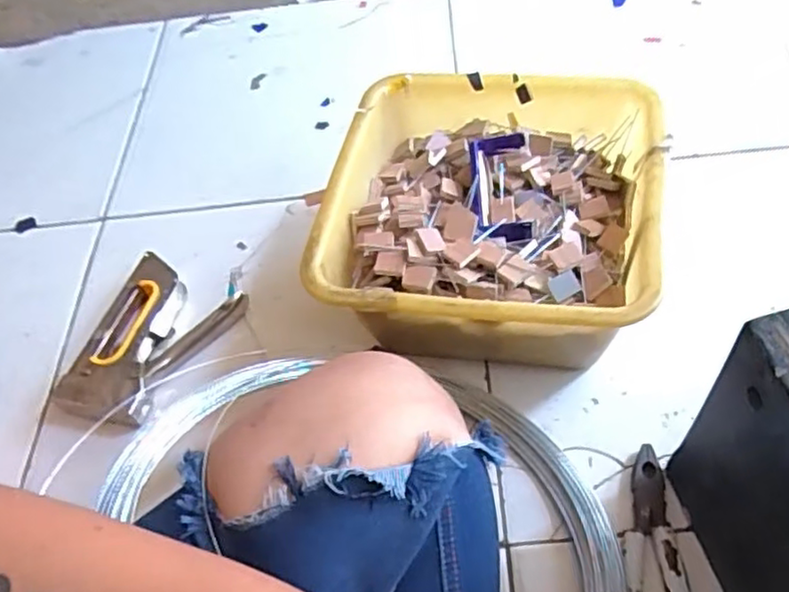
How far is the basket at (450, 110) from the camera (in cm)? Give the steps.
Edge pixels: (305, 242), (664, 242)
Real size: about 31.8 cm
Size in the image = 664 - 305 = 359 px
Focal length: about 670 px
Distance = focal length * real size / size in the image = 670 * 31.8 / 359 = 59.3 cm
